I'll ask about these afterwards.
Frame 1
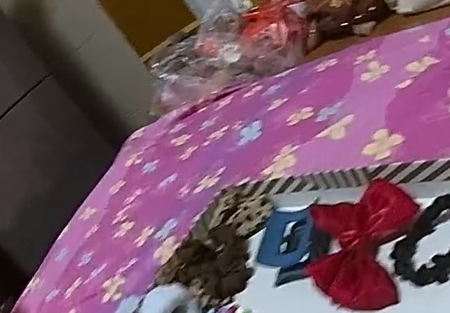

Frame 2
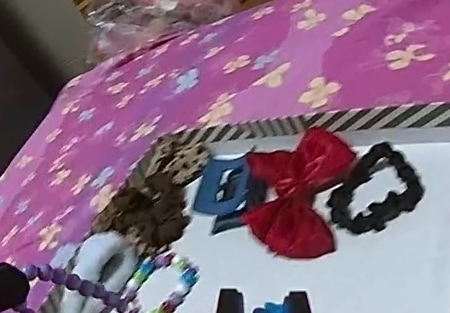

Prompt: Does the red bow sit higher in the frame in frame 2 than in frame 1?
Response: yes

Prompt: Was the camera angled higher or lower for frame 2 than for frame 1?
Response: lower

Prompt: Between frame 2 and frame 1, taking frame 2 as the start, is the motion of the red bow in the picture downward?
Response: yes

